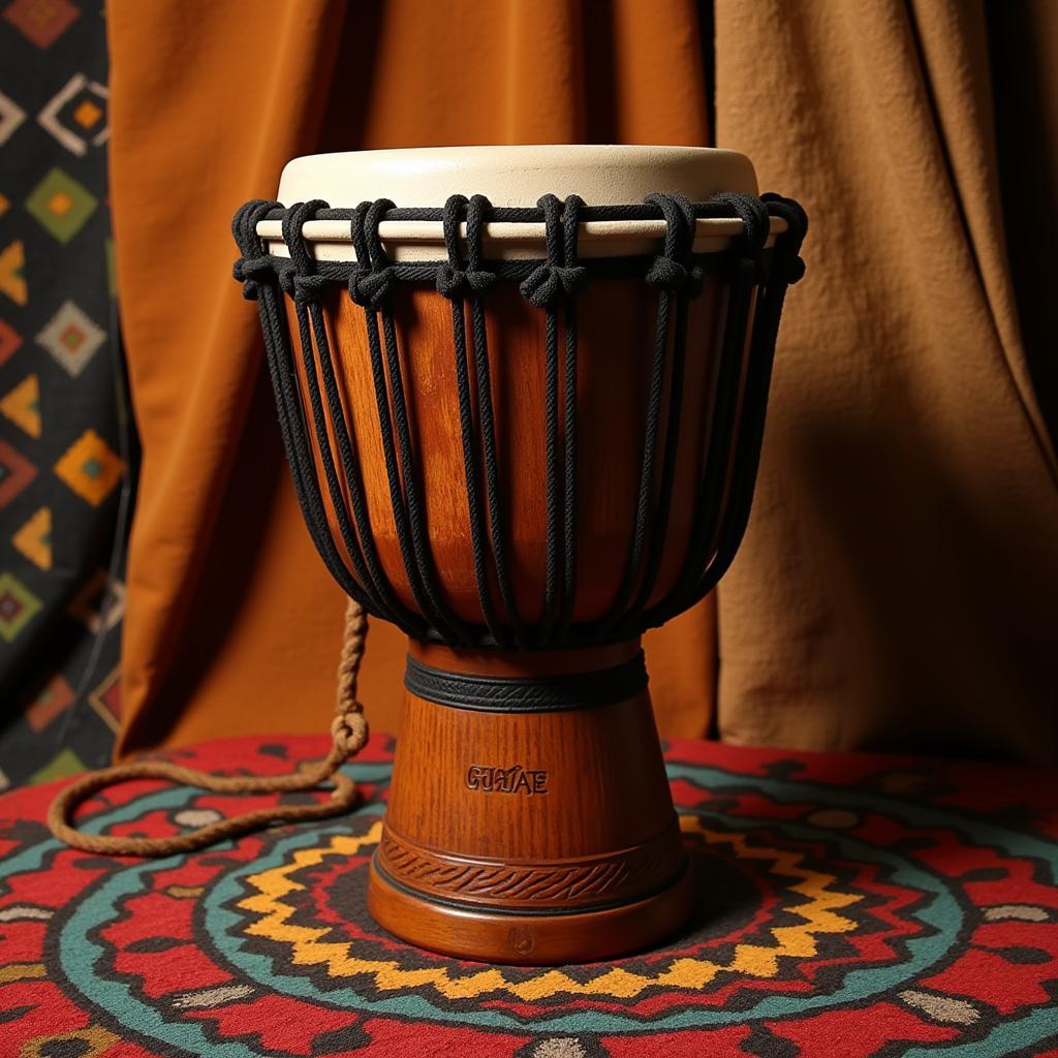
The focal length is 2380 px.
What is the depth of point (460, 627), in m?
1.475
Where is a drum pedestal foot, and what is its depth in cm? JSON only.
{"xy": [530, 809], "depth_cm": 147.7}
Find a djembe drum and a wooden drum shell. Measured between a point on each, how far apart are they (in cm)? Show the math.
Djembe drum: pixel (526, 496), depth: about 141.6 cm
Wooden drum shell: pixel (525, 434), depth: about 140.1 cm
Offset across the image: about 3.7 cm
Depth offset = 141.6 - 140.1 = 1.5 cm
Total distance = sqrt(offset across the image^2 + depth offset^2) = sqrt(3.7^2 + 1.5^2) = 4.0 cm
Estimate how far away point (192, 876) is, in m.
1.615
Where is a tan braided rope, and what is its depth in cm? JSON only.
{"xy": [207, 780], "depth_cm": 176.1}
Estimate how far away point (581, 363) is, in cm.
138.8
